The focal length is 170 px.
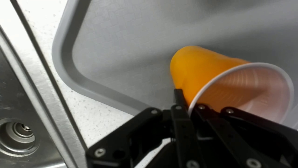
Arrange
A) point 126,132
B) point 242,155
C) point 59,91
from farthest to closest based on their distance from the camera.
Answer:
point 59,91 > point 126,132 > point 242,155

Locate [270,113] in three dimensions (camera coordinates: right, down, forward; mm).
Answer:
(116, 30, 164)

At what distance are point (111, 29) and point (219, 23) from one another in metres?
0.15

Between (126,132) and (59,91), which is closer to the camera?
(126,132)

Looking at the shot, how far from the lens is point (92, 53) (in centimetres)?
23.6

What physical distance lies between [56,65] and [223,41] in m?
0.23

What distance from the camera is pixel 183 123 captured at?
0.329 feet

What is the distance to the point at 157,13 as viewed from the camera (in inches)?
8.85

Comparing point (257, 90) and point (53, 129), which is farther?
point (53, 129)

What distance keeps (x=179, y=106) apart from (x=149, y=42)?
134 millimetres

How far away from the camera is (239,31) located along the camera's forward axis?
24.4cm

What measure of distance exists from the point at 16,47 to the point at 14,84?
0.644 ft

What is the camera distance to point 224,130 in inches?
3.66

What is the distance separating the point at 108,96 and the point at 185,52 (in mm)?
125

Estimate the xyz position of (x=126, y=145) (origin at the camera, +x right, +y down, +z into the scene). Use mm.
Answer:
(-12, 33, 88)

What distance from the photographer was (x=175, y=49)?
9.65 inches

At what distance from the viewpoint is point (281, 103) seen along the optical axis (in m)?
0.15

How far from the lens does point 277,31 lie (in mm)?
250

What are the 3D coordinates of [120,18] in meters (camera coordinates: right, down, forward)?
(-0.040, -0.083, 0.223)

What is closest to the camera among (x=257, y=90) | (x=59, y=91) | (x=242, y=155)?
(x=242, y=155)

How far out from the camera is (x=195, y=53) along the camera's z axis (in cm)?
19.1

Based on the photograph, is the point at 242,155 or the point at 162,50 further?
the point at 162,50
